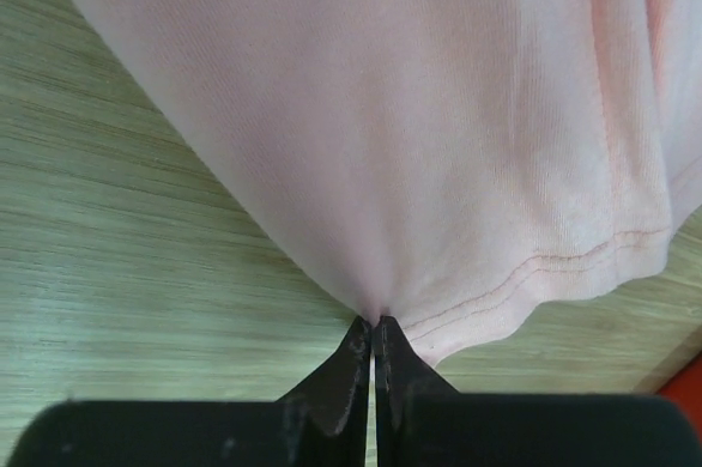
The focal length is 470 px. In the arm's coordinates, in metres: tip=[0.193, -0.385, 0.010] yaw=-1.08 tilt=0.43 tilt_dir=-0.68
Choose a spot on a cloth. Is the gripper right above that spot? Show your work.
Cloth: at (467, 155)
Spot straight below the gripper: (371, 324)
Gap right in the image: about 0.028 m
Gap up in the image: about 0.054 m
Image right, in the arm's axes = (cos(yaw), sin(yaw)) = (cos(-1.08), sin(-1.08)) = (0.471, -0.882)
Image up, in the arm's axes = (-sin(yaw), cos(yaw)) = (0.882, 0.471)
Move = gap right * image right + gap up * image up = 0.028 * (0.471, -0.882) + 0.054 * (0.882, 0.471) = (0.061, 0.001) m
Target = tip + move = (0.193, -0.385) + (0.061, 0.001) = (0.254, -0.384) m
Distance to move = sqrt(0.061^2 + 0.001^2) = 0.061 m
Lined up (within 0.02 m)? 0.061 >= 0.02, so no
